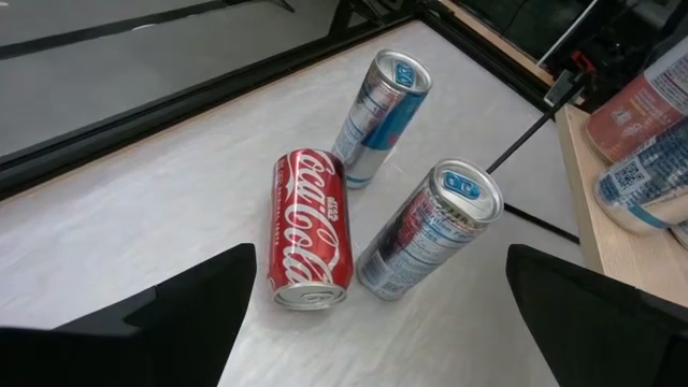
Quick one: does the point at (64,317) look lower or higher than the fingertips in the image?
lower
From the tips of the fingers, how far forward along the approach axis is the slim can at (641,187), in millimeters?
107 millimeters
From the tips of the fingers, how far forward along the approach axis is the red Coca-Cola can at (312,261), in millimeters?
110 millimeters
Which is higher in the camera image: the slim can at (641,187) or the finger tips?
the slim can at (641,187)
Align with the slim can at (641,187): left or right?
right
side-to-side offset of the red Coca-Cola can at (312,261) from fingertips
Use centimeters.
left 3.4 centimeters
